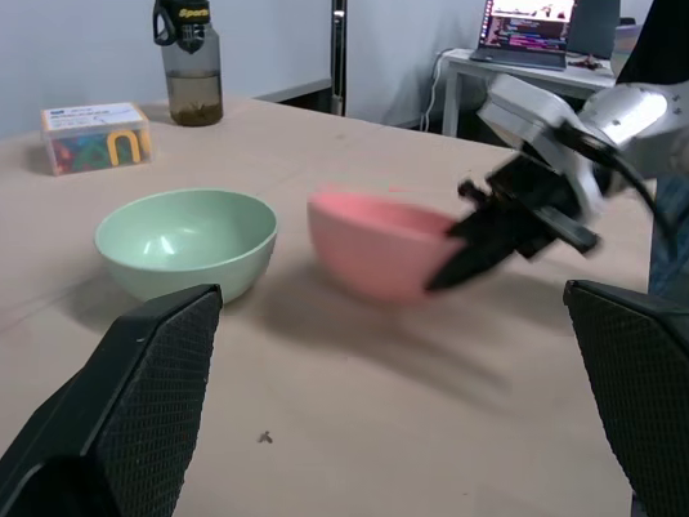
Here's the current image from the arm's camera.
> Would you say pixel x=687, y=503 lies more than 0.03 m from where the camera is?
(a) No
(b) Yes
b
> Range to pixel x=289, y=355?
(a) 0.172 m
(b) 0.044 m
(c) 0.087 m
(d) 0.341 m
d
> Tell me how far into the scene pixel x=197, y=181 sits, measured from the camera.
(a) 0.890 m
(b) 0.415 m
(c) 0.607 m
c
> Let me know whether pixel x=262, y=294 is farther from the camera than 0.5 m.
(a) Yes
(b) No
b
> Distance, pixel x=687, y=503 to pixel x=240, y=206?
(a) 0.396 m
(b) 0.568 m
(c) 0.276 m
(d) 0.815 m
a
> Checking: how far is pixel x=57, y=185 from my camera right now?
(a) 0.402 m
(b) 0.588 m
b
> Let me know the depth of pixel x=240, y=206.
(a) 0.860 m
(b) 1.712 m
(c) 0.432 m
c
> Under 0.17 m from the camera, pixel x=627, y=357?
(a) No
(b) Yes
b
